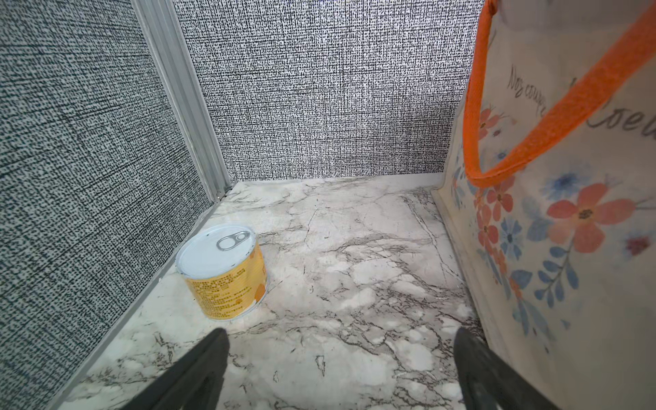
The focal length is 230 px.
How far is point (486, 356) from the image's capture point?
0.077 meters

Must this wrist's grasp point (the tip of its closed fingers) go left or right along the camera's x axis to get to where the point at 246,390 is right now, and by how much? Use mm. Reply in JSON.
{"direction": "left", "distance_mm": 71}

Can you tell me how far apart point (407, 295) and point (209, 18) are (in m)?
0.506

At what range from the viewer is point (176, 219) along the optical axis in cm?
41.1

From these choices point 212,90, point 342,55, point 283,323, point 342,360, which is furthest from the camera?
point 212,90

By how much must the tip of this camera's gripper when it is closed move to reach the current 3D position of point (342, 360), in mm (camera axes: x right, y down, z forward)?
(6, 71, 100)

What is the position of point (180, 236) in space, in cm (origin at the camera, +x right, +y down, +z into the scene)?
(-28.5, 4.8, 42.1)

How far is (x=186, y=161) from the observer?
44.5cm

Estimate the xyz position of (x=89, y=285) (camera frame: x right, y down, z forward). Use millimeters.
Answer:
(-291, 84, 269)

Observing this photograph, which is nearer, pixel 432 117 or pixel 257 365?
pixel 257 365

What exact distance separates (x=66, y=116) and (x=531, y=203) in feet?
1.539

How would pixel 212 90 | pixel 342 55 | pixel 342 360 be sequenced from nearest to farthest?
1. pixel 342 360
2. pixel 342 55
3. pixel 212 90

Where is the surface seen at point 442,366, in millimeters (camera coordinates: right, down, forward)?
(88, 121, 189)

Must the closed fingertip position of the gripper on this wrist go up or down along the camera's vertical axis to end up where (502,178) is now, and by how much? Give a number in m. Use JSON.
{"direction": "up", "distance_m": 0.075}

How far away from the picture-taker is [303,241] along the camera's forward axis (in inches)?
12.54

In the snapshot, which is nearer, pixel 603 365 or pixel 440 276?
pixel 603 365

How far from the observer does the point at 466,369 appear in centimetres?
8.3

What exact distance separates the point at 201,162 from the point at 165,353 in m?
0.357

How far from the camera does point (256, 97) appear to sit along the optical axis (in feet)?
1.462

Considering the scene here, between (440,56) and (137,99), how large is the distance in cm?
50.2

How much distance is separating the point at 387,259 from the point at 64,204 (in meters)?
0.369

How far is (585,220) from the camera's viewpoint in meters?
0.131

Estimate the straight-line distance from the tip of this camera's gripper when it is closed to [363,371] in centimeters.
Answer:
12.2

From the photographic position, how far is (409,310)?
0.754ft

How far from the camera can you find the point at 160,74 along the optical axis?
0.387 m

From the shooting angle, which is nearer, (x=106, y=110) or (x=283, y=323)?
(x=283, y=323)

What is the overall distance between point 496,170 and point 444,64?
31.4 centimetres
